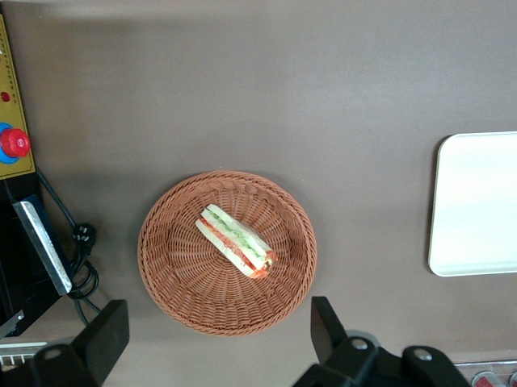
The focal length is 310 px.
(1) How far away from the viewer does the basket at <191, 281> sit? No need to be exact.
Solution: About 57 centimeters
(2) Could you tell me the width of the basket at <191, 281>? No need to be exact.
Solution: About 29 centimeters
